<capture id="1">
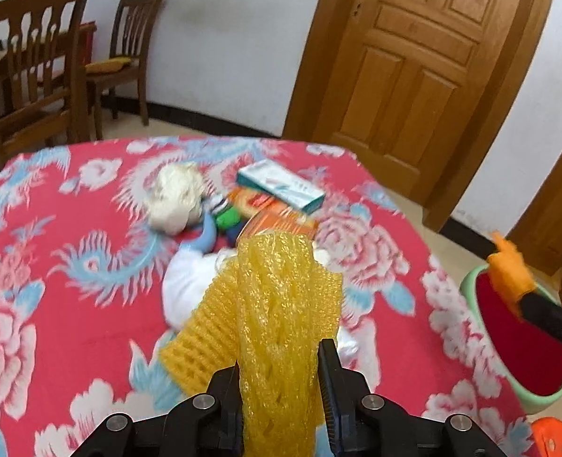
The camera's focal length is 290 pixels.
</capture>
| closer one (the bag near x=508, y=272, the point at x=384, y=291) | The bag near x=508, y=272. |
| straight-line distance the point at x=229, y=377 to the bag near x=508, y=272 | 17 cm. |
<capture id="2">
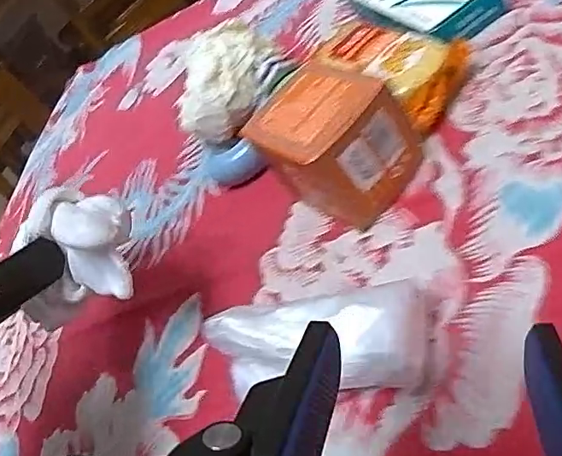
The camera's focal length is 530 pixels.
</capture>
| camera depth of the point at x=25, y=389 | 29 cm. |
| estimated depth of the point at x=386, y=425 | 16 cm. |
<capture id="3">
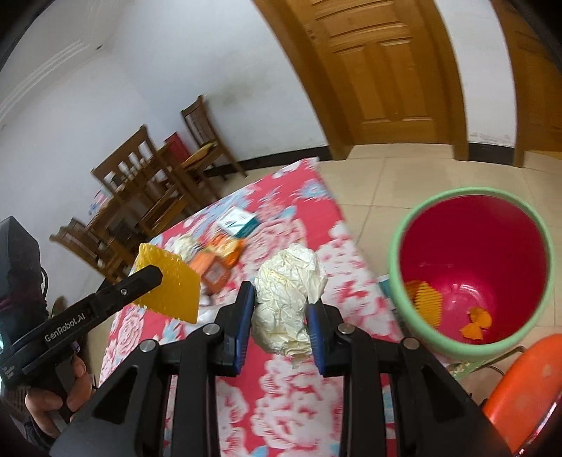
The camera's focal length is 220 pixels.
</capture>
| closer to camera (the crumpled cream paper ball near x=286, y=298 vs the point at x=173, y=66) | The crumpled cream paper ball near x=286, y=298. |
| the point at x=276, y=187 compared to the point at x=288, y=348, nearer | The point at x=288, y=348. |
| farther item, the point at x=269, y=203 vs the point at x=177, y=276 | The point at x=269, y=203. |
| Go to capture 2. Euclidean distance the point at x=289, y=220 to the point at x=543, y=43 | 14 cm. |
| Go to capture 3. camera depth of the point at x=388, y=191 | 106 cm. |
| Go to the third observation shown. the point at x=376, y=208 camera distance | 102 cm. |
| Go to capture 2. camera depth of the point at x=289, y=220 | 23 cm. |
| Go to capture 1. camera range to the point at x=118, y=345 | 16 cm. |
